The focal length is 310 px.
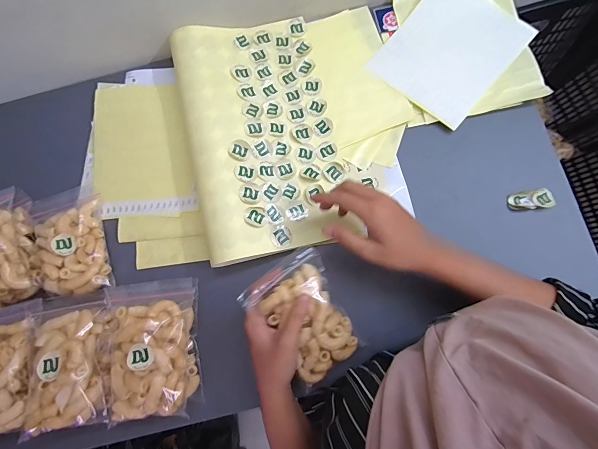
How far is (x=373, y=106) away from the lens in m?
0.430

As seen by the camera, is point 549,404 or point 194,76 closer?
point 549,404

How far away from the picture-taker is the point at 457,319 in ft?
0.892

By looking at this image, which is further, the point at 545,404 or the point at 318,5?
the point at 318,5

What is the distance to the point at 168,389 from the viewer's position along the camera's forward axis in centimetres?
32.7

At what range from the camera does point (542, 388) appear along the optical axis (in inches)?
7.32

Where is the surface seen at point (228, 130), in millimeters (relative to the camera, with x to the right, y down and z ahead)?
(-91, -120, 404)

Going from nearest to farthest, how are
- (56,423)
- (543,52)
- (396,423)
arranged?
(396,423), (56,423), (543,52)

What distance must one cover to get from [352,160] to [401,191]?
0.077 m

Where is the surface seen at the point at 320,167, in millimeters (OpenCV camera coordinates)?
(28, -76, 418)

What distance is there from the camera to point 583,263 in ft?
1.253

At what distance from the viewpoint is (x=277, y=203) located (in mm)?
398

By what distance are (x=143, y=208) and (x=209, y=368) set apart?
227 millimetres

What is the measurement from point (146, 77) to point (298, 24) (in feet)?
0.782

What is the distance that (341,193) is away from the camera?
0.322 metres

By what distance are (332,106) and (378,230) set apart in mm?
213

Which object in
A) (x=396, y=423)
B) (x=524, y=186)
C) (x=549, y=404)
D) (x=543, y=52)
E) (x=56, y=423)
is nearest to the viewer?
(x=549, y=404)

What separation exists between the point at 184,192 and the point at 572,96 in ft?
2.859

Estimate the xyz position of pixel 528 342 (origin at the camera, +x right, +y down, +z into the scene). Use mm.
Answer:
(158, 81, 217)

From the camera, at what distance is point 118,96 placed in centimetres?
46.4

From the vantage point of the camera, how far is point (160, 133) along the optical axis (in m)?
0.447

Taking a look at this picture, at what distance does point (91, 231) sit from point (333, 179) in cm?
32.7
